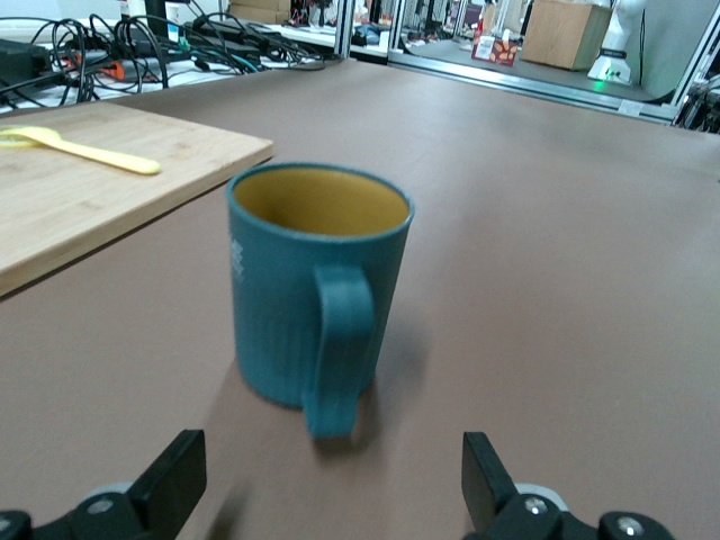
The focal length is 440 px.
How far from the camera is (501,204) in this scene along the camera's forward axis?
1.578 feet

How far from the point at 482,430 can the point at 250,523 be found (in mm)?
114

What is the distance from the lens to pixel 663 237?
1.530ft

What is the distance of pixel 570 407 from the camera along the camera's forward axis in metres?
0.23

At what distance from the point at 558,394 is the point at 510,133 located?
673mm

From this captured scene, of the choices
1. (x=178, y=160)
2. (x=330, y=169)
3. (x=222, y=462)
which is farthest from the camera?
(x=178, y=160)

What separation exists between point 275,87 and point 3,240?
68.7 cm

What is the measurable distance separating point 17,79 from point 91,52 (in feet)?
0.68

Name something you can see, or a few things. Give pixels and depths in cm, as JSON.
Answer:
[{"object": "cup", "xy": [321, 281], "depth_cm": 15.3}, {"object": "board", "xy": [90, 190], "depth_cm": 33.2}]

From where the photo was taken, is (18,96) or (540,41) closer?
(18,96)

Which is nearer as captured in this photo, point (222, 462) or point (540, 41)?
point (222, 462)

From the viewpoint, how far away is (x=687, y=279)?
388 mm

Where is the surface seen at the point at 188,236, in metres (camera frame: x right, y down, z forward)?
(-0.132, -0.029, 0.328)

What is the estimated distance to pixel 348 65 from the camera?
1261mm

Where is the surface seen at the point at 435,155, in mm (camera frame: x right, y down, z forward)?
(100, -165, 605)

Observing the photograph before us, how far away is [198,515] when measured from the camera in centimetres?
16.0

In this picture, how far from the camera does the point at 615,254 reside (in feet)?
1.35

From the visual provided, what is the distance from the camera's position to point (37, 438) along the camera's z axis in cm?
17.6
